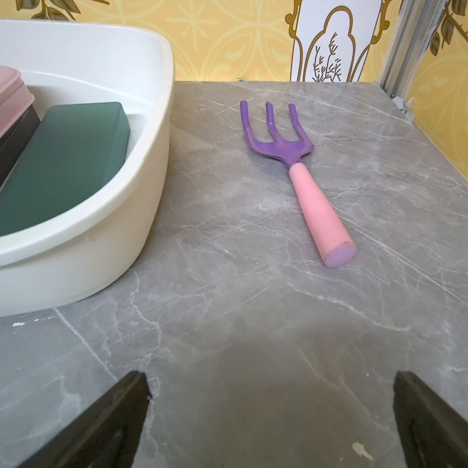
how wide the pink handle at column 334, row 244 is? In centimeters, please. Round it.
2
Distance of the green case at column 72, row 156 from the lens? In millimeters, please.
219
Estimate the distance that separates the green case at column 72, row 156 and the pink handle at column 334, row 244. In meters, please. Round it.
0.22
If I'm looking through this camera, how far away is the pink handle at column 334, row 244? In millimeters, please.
191
